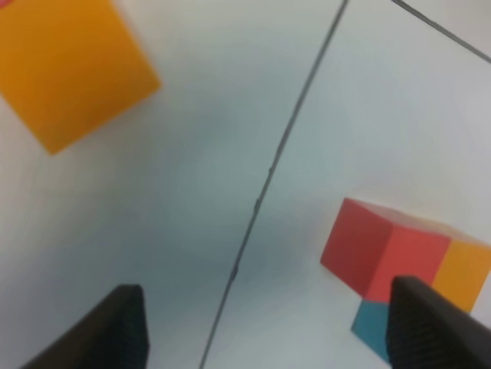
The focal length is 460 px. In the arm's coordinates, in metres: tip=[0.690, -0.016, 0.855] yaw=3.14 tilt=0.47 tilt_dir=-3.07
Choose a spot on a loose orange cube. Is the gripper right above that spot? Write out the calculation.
Loose orange cube: pixel (69, 70)
Going straight down, the gripper lands at: (153, 190)
Error right in the image: about -0.031 m
Error up in the image: about 0.056 m
Image right, in the arm's axes = (cos(yaw), sin(yaw)) = (cos(3.14), sin(3.14)) = (-1.000, 0.002)
Image up, in the arm's axes = (-sin(yaw), cos(yaw)) = (-0.002, -1.000)
Move = error right * image right + error up * image up = -0.031 * (-1.000, 0.002) + 0.056 * (-0.002, -1.000) = (0.031, -0.056) m
New position = tip + move = (0.690, -0.016) + (0.031, -0.056) = (0.721, -0.072) m
Length of the move = sqrt(0.031^2 + (-0.056)^2) = 0.064 m
Lined up (within 0.02 m)? 0.064 >= 0.02, so no
